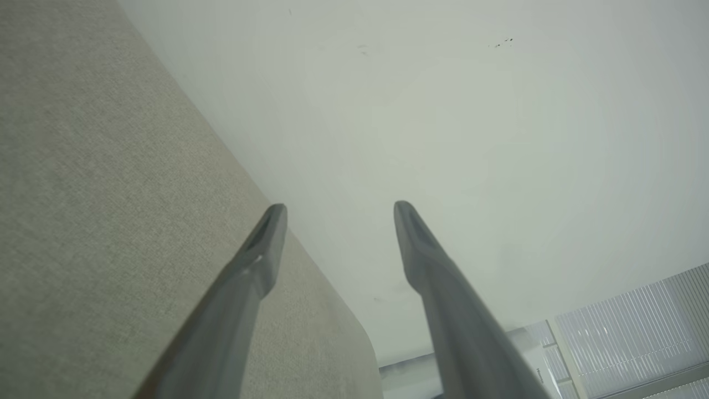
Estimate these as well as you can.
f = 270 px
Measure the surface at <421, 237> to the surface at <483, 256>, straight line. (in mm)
about 885 mm

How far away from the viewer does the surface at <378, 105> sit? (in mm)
about 558 mm

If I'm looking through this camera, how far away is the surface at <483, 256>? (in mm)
about 854 mm

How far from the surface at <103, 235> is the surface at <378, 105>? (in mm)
about 488 mm

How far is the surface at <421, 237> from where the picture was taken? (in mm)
about 86 mm

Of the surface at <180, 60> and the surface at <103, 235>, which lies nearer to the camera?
the surface at <103, 235>

